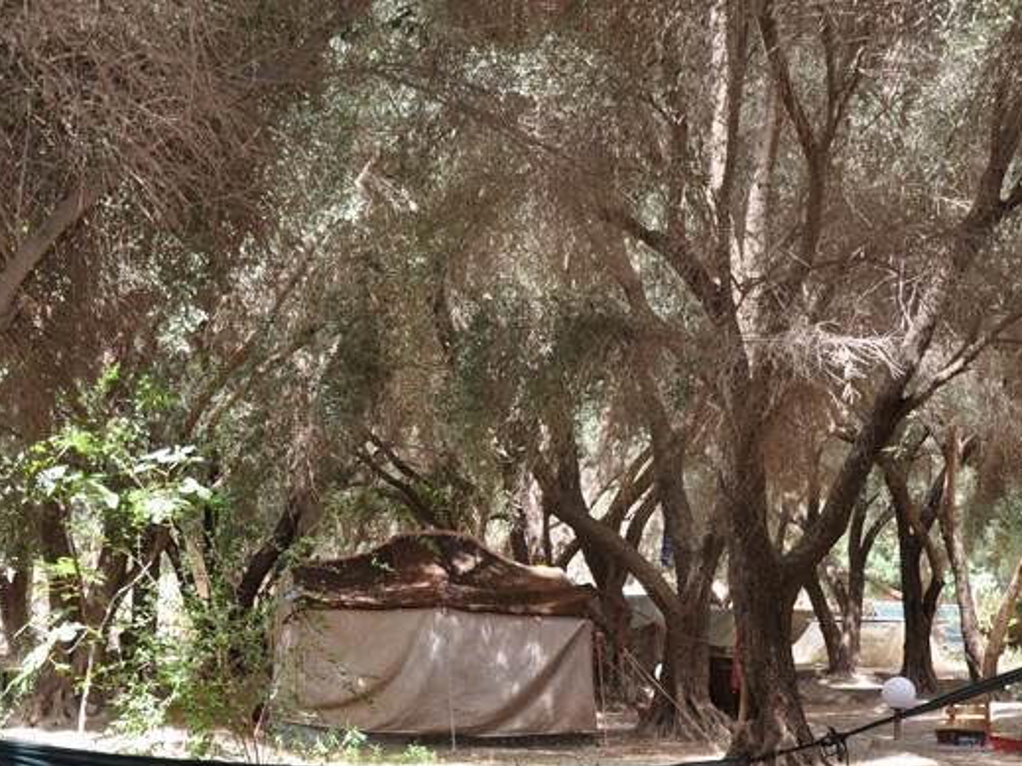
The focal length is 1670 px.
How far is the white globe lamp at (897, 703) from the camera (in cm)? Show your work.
Edges: (883, 683), (900, 735)
Real span ~ 32.9 cm
Apparent span = sqrt((900 - 883)**2 + (735 - 683)**2) = 55 px
Depth = focal length * real span / apparent span = 1670 * 32.9 / 55 = 999.0 cm
